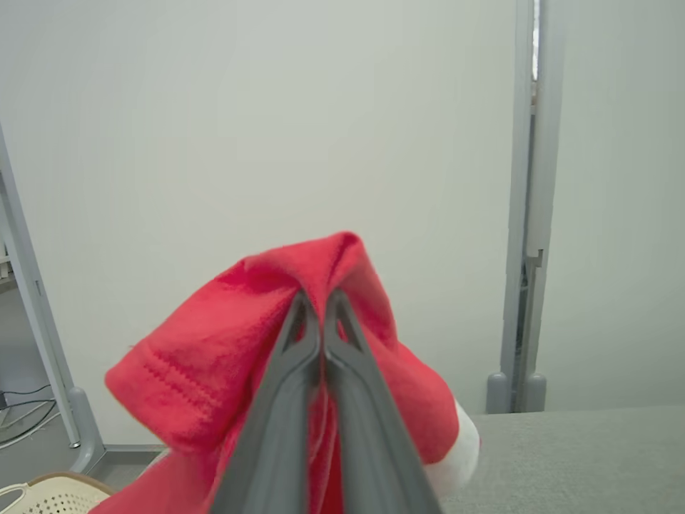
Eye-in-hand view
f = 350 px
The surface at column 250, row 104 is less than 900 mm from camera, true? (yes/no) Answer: Yes
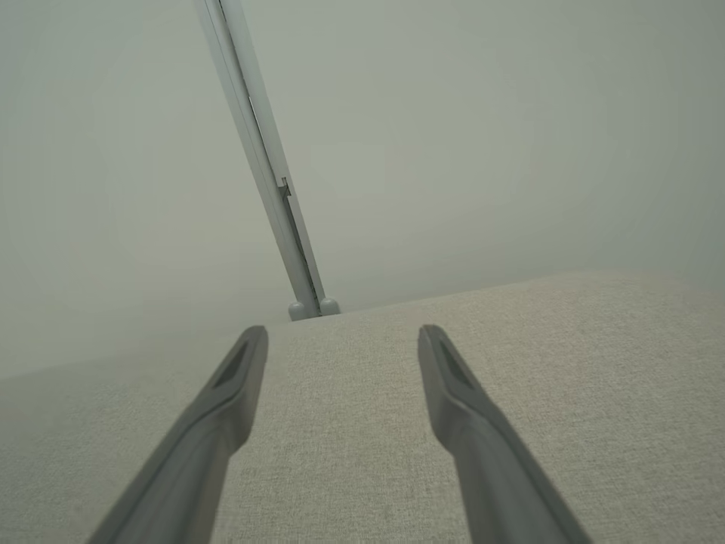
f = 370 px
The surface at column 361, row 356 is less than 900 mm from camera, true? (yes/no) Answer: Yes
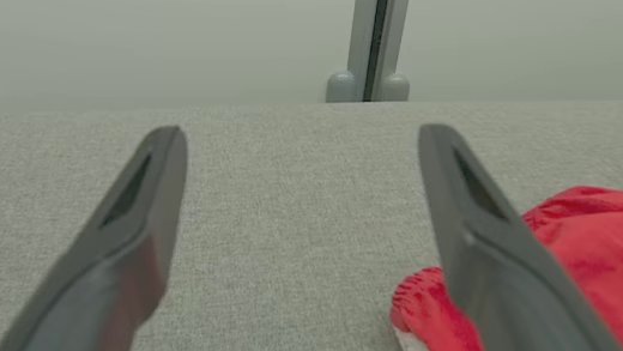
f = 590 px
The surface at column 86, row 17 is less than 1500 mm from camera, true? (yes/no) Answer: Yes
